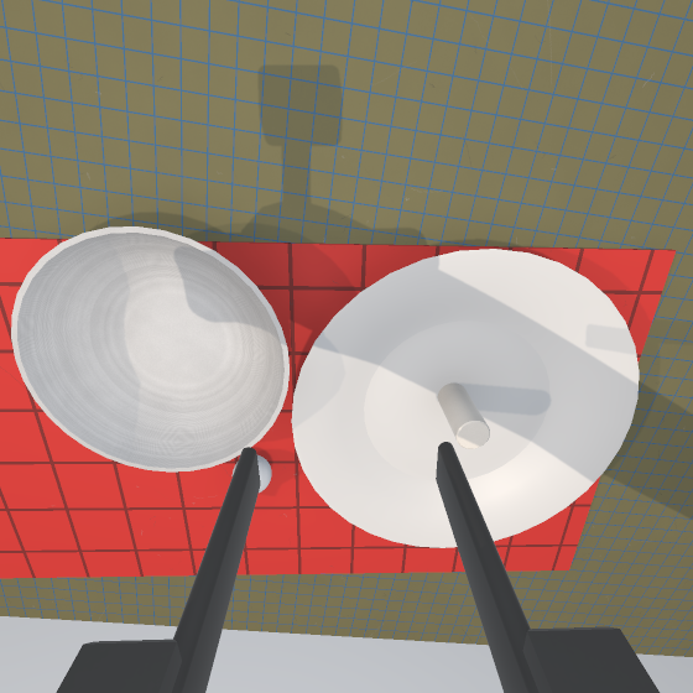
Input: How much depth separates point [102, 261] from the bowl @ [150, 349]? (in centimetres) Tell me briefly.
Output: The gap is 4 cm.
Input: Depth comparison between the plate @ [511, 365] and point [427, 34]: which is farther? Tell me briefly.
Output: Looks like the plate @ [511, 365].
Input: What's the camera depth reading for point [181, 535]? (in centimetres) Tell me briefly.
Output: Approximately 33 cm.
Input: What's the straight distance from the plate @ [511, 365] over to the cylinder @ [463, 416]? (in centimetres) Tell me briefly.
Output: roughly 6 cm
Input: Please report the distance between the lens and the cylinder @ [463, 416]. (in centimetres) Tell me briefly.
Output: Estimated at 25 cm.
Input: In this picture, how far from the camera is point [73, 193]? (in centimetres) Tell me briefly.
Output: About 23 cm from the camera.
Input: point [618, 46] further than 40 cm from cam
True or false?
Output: False
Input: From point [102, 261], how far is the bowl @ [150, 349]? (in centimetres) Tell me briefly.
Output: roughly 6 cm
